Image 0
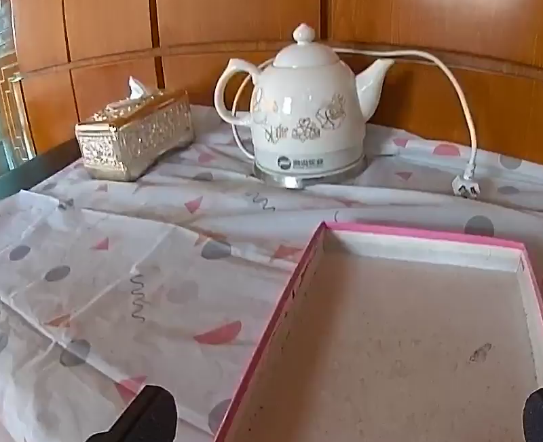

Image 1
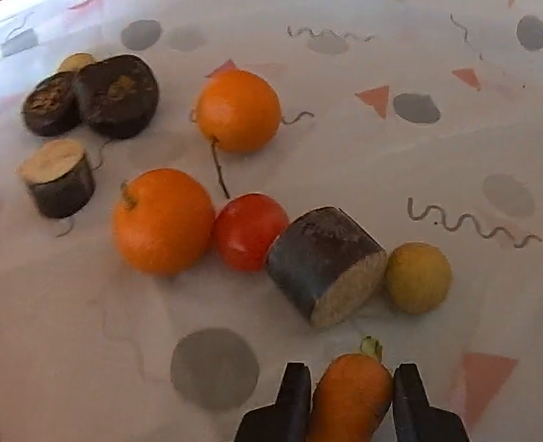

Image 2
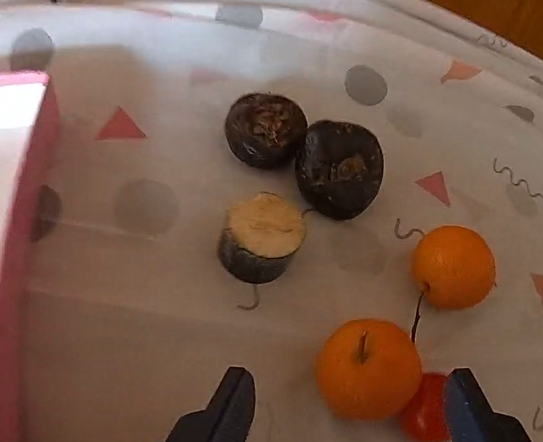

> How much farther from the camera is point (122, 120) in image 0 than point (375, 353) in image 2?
44.9 centimeters
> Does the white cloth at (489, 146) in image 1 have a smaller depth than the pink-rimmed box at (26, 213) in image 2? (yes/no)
no
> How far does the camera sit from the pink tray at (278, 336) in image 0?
27.9 centimeters
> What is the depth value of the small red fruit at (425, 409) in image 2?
14.1 centimeters
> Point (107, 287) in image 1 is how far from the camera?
15.7 centimeters
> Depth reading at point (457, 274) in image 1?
16.0 centimeters
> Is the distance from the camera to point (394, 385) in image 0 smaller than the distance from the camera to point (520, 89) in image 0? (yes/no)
yes
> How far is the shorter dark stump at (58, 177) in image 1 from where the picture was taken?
16.6 centimeters
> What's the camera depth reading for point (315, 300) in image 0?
32.7 centimeters
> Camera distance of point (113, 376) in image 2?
14.1 centimeters
